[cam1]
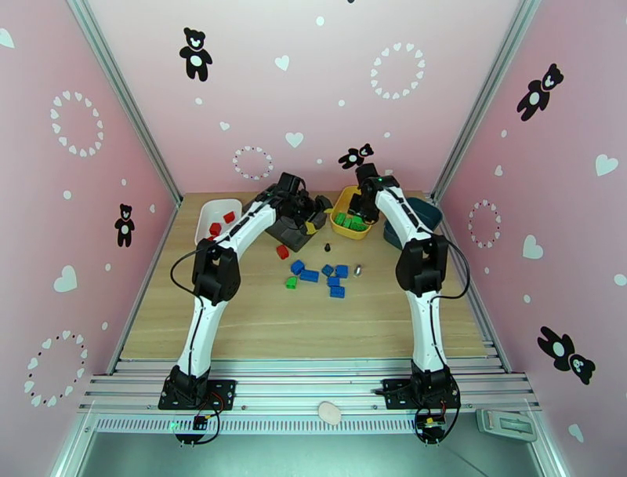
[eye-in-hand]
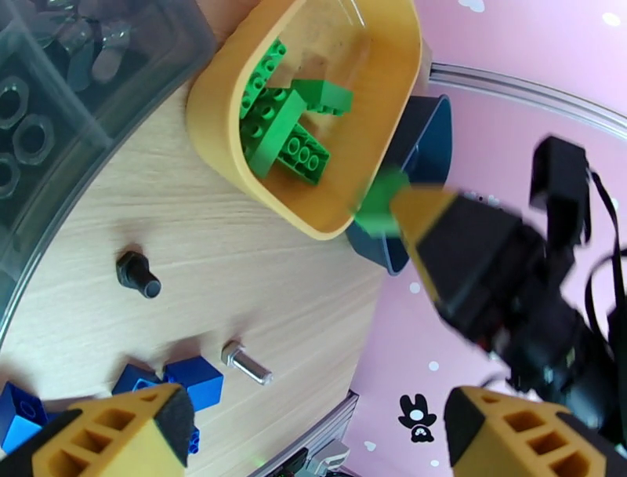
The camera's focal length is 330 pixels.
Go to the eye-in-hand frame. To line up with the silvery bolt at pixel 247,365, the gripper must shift left.
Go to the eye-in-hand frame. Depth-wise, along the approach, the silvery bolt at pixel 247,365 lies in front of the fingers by 0.139 m.
